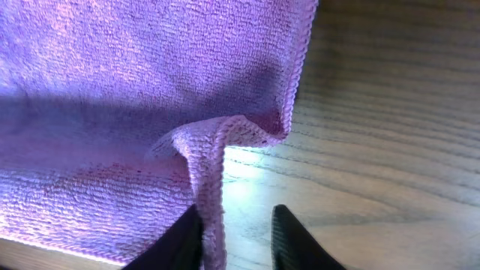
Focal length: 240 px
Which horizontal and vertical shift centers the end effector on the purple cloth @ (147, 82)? left: 1.8 inches; up: 1.7 inches
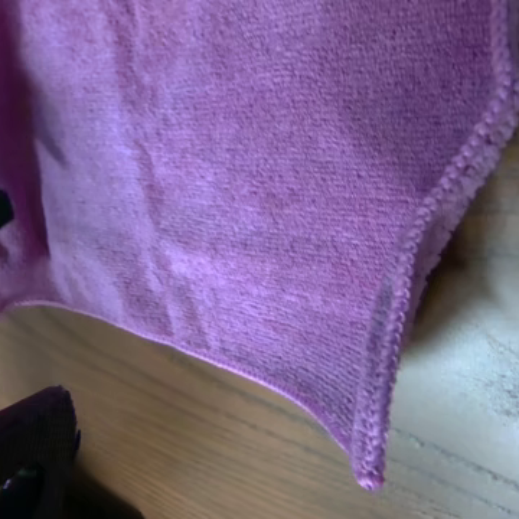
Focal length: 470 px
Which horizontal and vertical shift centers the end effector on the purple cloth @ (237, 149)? left: 0.9 inches; up: 1.4 inches
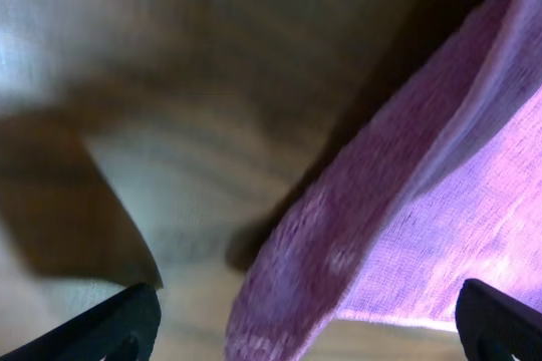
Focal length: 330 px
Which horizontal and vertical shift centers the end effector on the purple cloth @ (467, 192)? right: 2.8 inches; up: 0.3 inches
